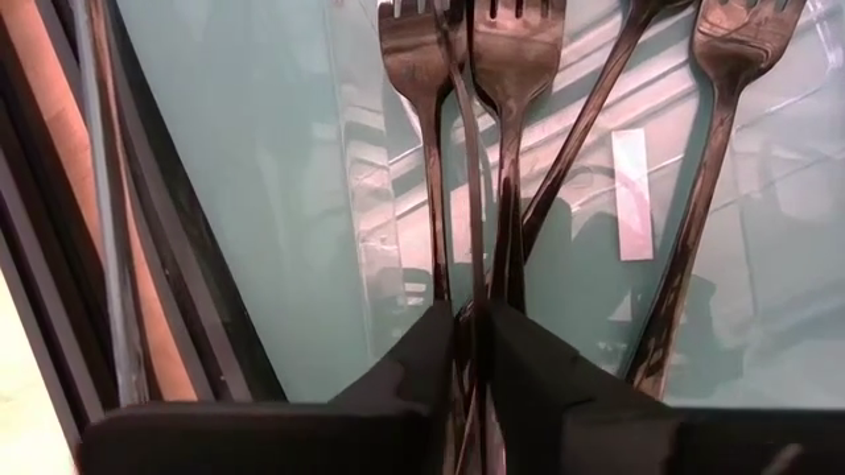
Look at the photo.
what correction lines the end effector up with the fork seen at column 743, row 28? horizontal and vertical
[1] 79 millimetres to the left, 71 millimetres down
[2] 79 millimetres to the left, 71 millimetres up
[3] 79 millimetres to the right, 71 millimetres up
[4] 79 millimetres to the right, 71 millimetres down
3
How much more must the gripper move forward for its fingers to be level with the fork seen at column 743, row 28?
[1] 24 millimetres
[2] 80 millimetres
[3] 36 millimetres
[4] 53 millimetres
3
